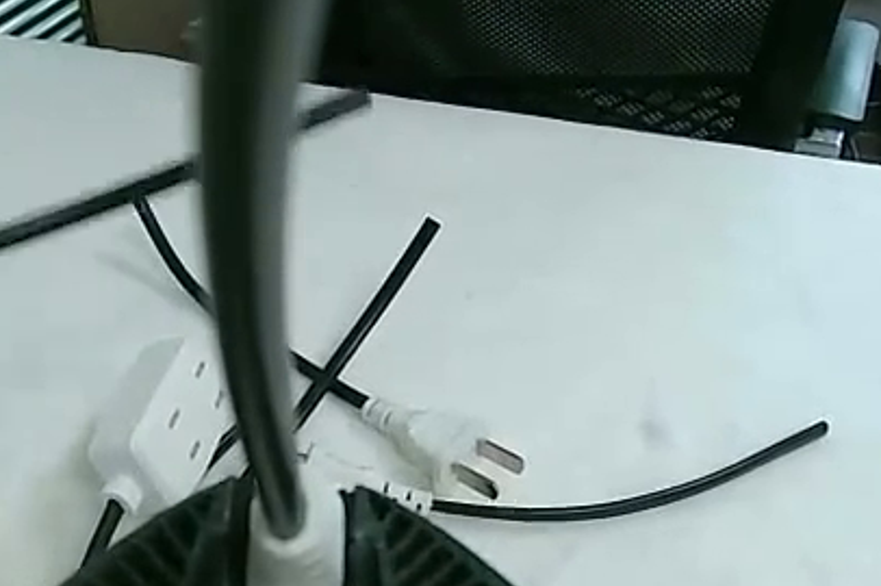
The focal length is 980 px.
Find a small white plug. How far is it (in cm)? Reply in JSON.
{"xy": [450, 448], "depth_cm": 29.5}
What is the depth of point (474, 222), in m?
0.386
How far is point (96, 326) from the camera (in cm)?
34.5
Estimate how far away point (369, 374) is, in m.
0.322
